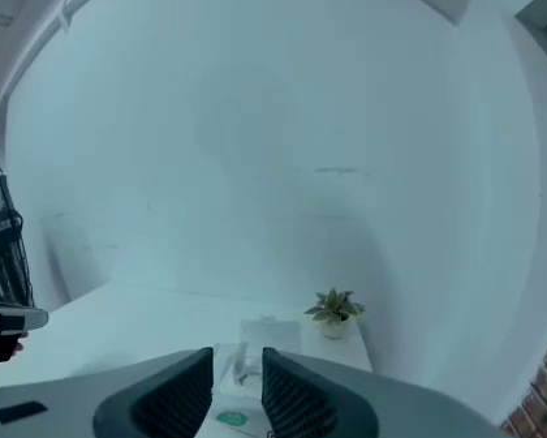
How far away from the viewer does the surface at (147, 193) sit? The camera is 18.3 inches from the surface at (147, 193).
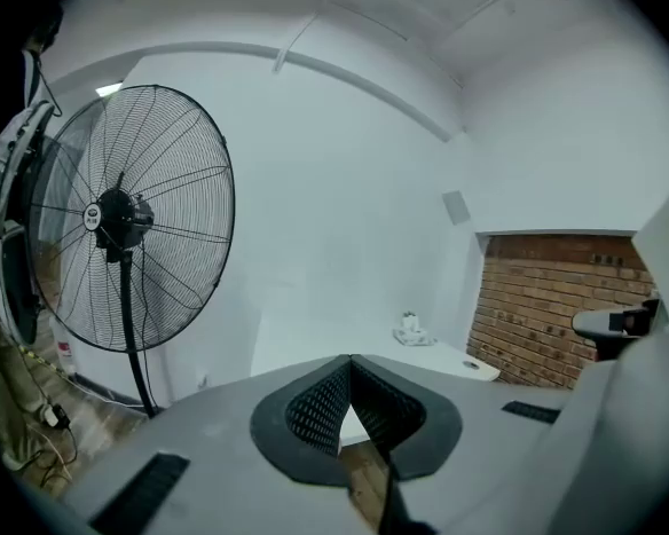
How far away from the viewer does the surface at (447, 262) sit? The camera is 40.4 inches from the surface at (447, 262).
